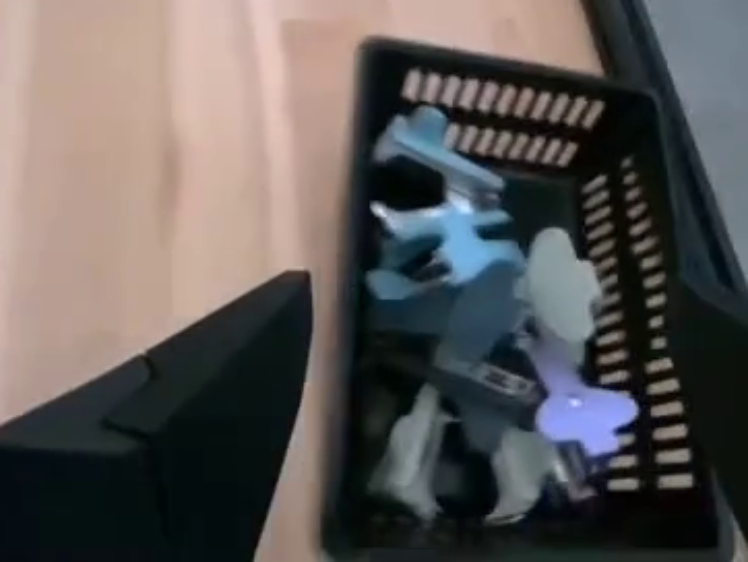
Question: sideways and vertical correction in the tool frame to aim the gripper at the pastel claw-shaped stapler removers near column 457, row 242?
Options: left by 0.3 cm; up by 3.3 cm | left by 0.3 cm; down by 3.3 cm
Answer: left by 0.3 cm; down by 3.3 cm

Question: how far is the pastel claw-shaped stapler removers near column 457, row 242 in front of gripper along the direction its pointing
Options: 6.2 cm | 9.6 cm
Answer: 9.6 cm

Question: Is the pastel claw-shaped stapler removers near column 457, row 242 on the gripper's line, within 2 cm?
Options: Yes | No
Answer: No

